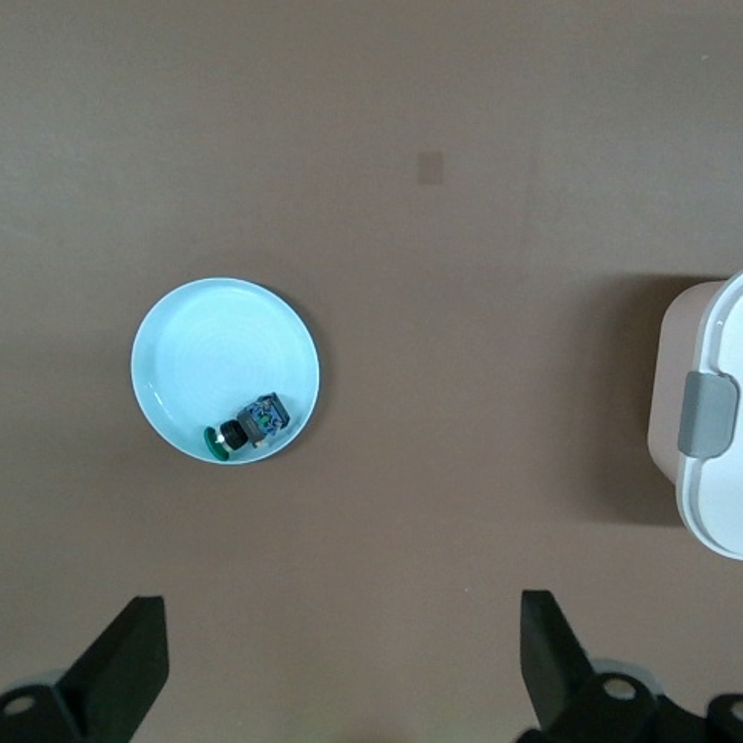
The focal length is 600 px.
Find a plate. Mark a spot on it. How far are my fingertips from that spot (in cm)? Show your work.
Where the fingertips would meet: at (348, 604), depth: about 16.4 cm
Plate: at (220, 344), depth: about 59.4 cm
Forward = object depth - fingertip depth = 59.4 - 16.4 = 43.0 cm
Right of the fingertips: about -15.3 cm
Down from the fingertips: about -9.6 cm
Distance = sqrt(forward^2 + right^2 + down^2) = sqrt(43.0^2 + (-15.3)^2 + (-9.6)^2) = 46.6 cm
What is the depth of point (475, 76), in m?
0.546
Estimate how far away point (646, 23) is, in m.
0.534
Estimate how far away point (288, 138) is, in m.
0.561
